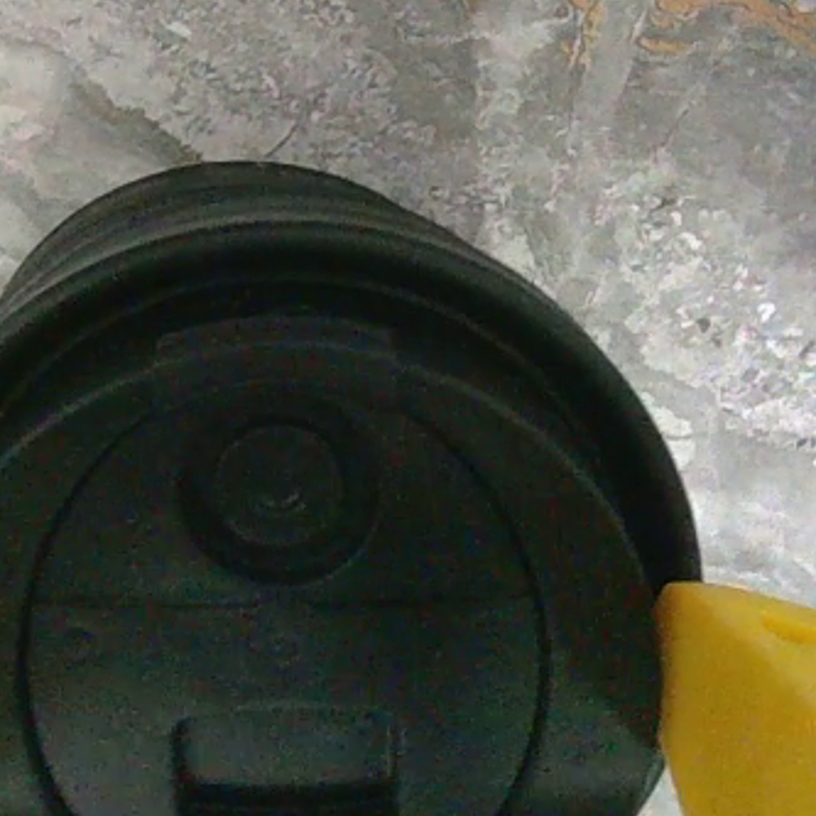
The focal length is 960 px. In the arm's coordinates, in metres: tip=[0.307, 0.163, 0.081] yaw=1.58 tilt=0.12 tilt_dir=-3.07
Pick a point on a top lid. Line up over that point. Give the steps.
Top lid: at (283, 643)
Spot straight below the gripper: (283, 637)
Gap right in the picture ≈ 0.000 m
Gap up in the picture ≈ 0.006 m
Picture right, in the arm's axes = (cos(yaw), sin(yaw)) = (cos(1.58), sin(1.58)) = (-0.009, 1.000)
Picture up, in the arm's axes = (-sin(yaw), cos(yaw)) = (-1.000, -0.009)
Move = gap right × picture right + gap up × picture up = 0.000 × (-0.009, 1.000) + 0.006 × (-1.000, -0.009) = (-0.006, 0.000) m
New position = tip + move = (0.307, 0.163) + (-0.006, 0.000) = (0.301, 0.163) m
Length of the move = √((-0.006)² + 0.000²) = 0.006 m
Lined up to begin with (within 0.02 m)? 0.006 < 0.02, so yes
